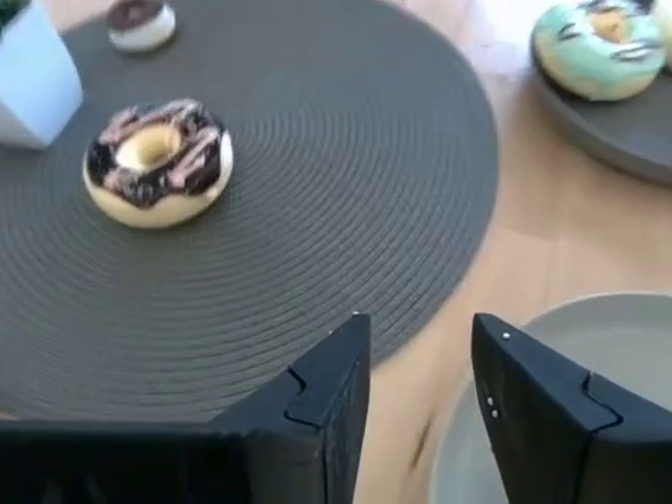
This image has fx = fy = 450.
**Question:** What's the depth of the point at (461, 126) in this frame, in millimeters? Digits only.
**Answer:** 298

**Question:** Say the depth of the point at (191, 304). Report lengths in millimeters. Digits only.
**Answer:** 245

**Question:** Please report the distance between the lens and the point at (298, 49). Report lengths in millimeters. Digits only.
**Answer:** 349

